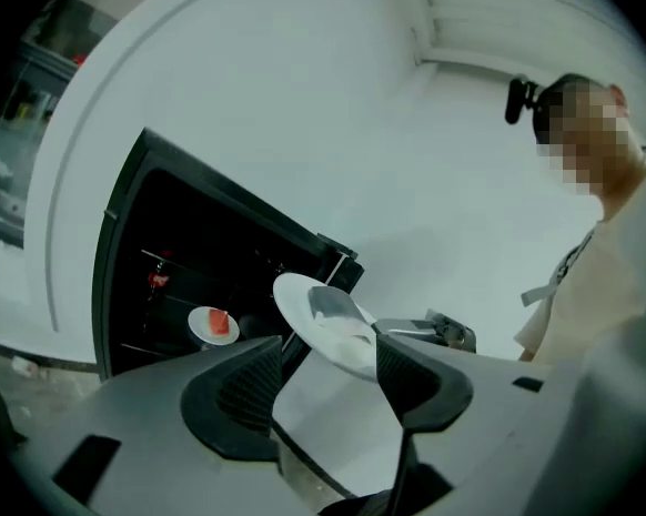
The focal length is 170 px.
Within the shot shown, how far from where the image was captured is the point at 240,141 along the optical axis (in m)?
0.462

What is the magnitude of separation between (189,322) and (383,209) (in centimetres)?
80.9

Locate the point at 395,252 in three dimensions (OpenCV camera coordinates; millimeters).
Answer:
(290, -23, 635)

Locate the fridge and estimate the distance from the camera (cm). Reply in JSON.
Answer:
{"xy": [194, 274], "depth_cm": 42.1}

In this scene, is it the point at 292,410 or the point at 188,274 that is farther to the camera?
the point at 292,410

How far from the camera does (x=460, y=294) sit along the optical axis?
0.491 metres

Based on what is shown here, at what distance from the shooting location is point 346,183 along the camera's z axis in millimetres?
809

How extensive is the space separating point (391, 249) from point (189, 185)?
0.653 meters

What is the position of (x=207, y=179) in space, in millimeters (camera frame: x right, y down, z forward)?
(-144, -97, 175)

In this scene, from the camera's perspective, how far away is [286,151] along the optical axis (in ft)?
1.918

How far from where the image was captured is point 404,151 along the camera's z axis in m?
0.707

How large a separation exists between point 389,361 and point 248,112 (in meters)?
0.692

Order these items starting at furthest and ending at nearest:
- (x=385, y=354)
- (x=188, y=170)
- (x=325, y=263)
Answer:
1. (x=325, y=263)
2. (x=188, y=170)
3. (x=385, y=354)

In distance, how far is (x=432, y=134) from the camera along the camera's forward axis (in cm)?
65.0

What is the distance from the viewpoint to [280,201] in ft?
2.173

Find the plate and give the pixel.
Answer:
[326,325]

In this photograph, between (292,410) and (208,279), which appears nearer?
(208,279)

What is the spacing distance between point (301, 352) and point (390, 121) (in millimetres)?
1174

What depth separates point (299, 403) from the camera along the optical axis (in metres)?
0.651
